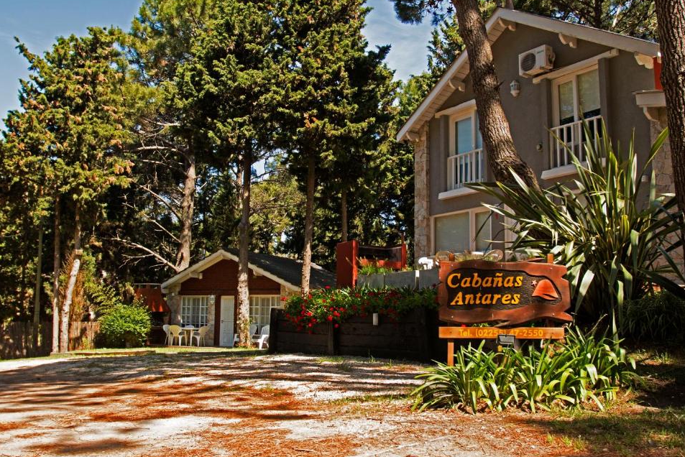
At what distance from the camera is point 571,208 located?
27.0 ft

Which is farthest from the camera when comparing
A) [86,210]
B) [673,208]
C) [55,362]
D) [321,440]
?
[86,210]

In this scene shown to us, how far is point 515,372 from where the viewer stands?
19.1ft

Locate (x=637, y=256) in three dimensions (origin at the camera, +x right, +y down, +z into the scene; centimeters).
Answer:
(357, 33, 770)

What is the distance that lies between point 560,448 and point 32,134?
22.3 m

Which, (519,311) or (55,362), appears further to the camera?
(55,362)

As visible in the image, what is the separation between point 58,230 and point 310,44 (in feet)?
39.6

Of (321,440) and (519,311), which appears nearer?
(321,440)

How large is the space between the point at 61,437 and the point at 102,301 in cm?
2297

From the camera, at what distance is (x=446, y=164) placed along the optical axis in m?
17.1

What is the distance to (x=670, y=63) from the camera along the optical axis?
7458 mm

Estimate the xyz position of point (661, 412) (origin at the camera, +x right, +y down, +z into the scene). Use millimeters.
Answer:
(2657, 1528, 5313)

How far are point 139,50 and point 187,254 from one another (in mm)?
10294

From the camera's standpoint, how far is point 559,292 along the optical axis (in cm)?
661

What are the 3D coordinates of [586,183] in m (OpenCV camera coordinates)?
(3.15, -0.58, 8.20)

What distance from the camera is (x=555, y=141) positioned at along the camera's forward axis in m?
14.4

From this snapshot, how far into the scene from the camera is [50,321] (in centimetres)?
2773

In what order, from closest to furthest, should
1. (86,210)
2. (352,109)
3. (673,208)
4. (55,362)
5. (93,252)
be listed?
1. (673,208)
2. (55,362)
3. (352,109)
4. (86,210)
5. (93,252)

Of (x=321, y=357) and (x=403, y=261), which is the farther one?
(x=403, y=261)

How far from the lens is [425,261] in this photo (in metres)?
14.0

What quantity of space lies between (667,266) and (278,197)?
88.2 ft

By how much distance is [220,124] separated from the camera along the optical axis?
20.6 meters

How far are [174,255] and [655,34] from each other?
83.2 ft
